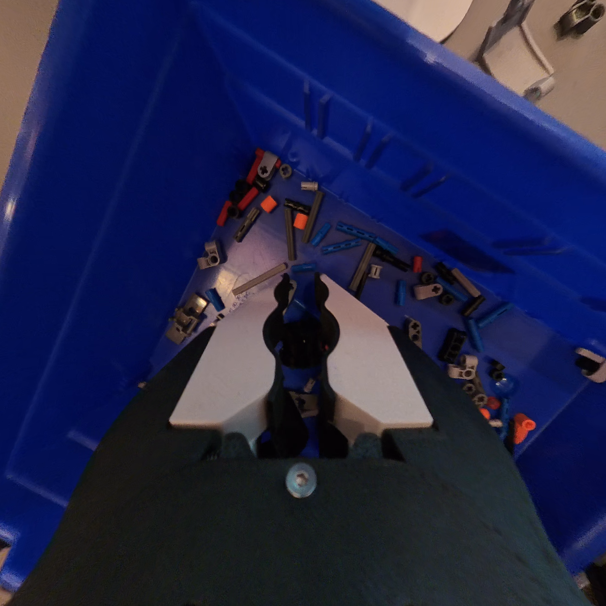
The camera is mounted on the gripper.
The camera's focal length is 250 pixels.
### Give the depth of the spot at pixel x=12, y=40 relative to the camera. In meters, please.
approx. 0.15 m

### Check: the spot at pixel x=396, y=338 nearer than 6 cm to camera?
no

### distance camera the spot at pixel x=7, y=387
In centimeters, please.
approx. 9 cm

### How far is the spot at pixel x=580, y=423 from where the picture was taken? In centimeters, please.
approx. 16 cm

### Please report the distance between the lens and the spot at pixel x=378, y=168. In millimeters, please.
approx. 102 mm

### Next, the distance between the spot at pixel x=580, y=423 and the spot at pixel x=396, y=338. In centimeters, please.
approx. 17 cm

